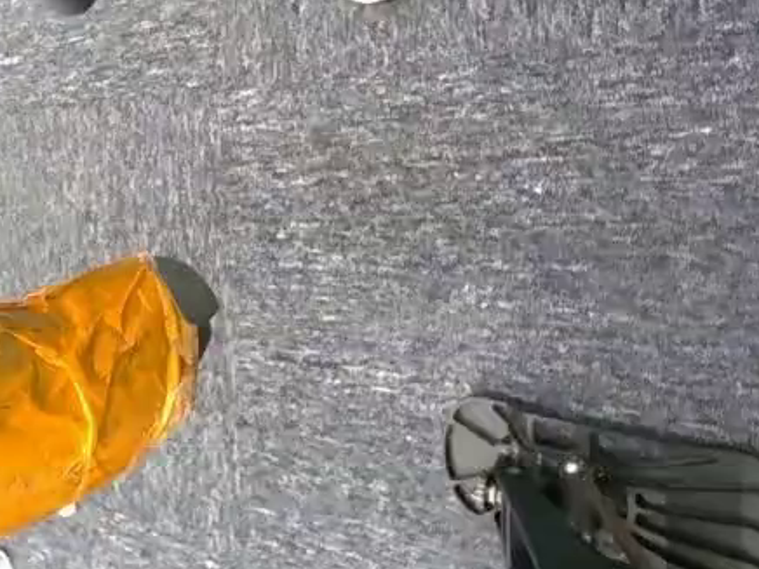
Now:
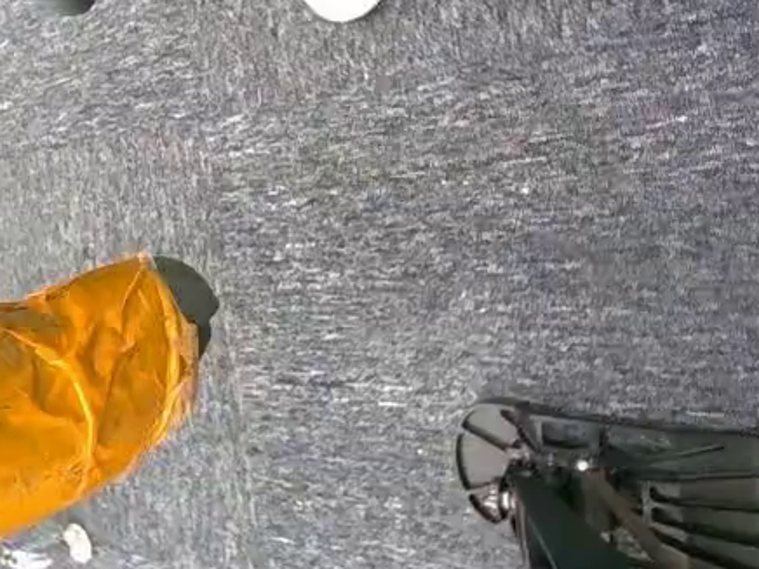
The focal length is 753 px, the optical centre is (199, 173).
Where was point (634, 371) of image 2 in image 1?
[631, 378]
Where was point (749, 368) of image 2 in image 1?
[748, 384]
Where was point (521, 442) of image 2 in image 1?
[511, 439]
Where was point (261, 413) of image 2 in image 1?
[253, 387]
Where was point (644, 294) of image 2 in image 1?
[649, 303]
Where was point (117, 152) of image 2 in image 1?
[126, 116]
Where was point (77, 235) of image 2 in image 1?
[80, 197]
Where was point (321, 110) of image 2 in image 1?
[337, 91]
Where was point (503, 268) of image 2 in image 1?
[509, 265]
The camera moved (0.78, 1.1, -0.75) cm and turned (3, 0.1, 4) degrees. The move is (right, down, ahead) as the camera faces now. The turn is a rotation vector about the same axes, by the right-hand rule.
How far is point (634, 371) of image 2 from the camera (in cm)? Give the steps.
In image 1: (631, 378)
Lens distortion: small
Corrected for the turn = (631, 378) rotated by (-3, -0.1, -4) degrees = (650, 389)
Shift in y = 389 - 371 = 18 px
Pixels from centre = 389 - 173 = 216 px
Depth = (focal length * move down - pixels from centre * move ahead) / shift = (753 * 1.1 - 216 * (-0.75)) / 18 = (828.3 - (-162)) / 18 = 990.3 / 18 = 55.0 cm
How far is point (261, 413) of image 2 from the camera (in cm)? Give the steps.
In image 1: (253, 387)
Lens distortion: small
Corrected for the turn = (253, 387) rotated by (-3, -0.1, -4) degrees = (269, 426)
Shift in y = 426 - 413 = 13 px
Pixels from centre = 426 - 173 = 253 px
Depth = (focal length * move down - pixels from centre * move ahead) / shift = (753 * 1.1 - 253 * (-0.75)) / 13 = (828.3 - (-189.75)) / 13 = 1018.05 / 13 = 78.3 cm
